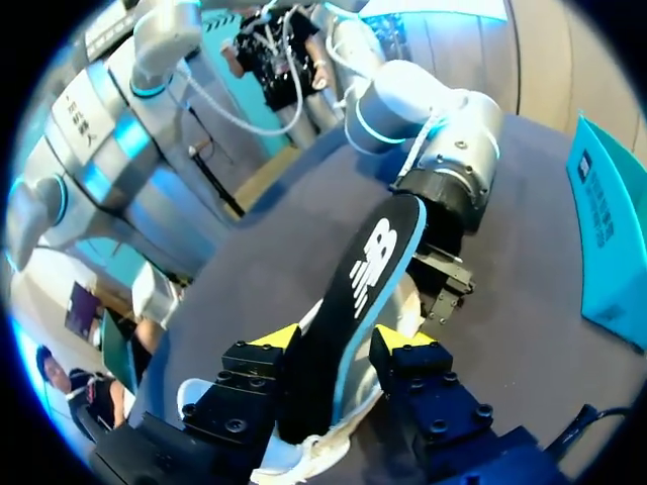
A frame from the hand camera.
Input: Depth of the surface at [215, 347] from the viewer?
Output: 27.9 cm
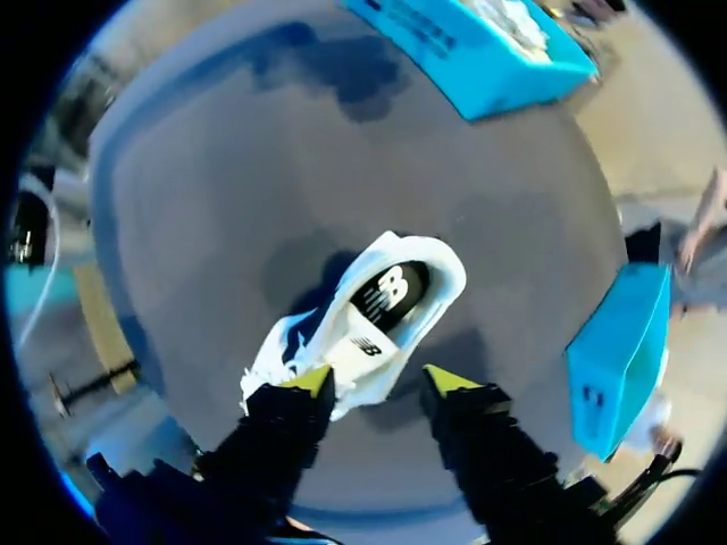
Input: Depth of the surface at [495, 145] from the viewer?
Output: 27.3 cm
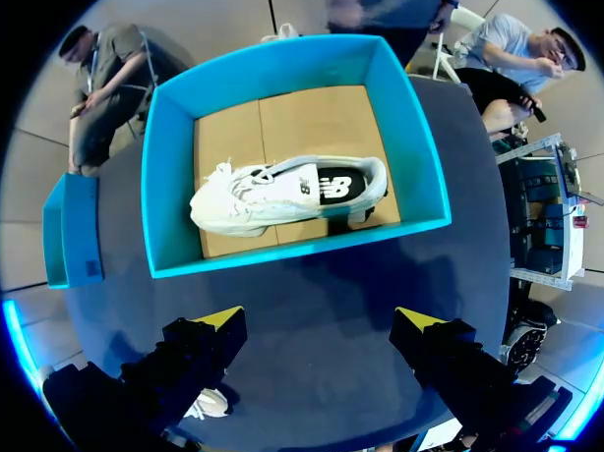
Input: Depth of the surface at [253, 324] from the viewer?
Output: 34.2 cm
